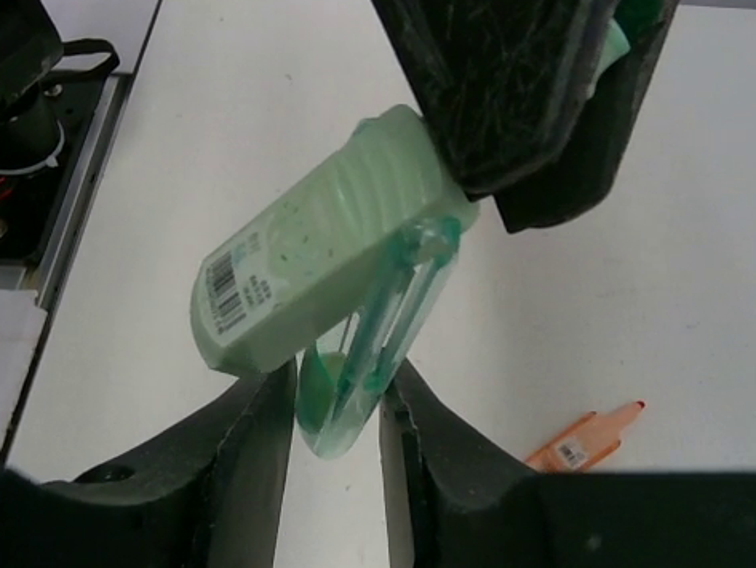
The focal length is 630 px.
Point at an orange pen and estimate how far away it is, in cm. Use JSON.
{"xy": [592, 436], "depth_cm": 38.1}
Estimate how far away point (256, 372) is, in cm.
9.9
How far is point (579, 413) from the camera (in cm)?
40.1
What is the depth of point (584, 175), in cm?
8.1
